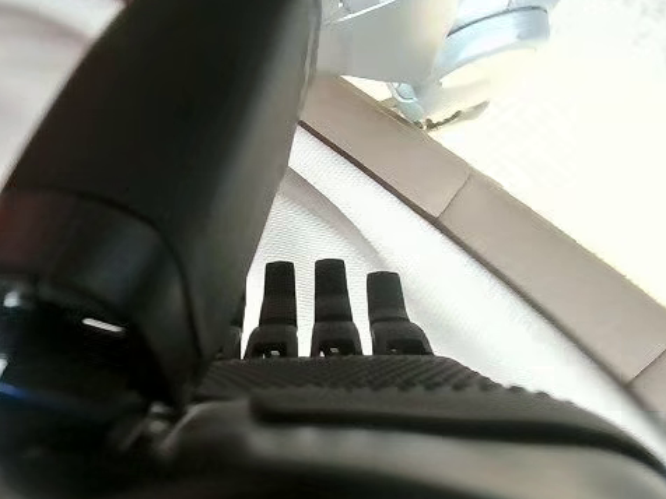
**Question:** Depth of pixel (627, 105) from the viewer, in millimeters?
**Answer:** Roughly 574 mm.

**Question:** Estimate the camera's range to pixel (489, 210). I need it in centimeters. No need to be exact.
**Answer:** That's 43 cm.

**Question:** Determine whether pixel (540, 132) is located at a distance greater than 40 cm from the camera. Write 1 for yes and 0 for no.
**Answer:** 1

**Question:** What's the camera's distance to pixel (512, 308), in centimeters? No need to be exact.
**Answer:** 42 cm, roughly.

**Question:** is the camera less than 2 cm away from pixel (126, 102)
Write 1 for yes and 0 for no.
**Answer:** 0

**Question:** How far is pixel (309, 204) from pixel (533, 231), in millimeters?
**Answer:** Around 216 mm, point to point.

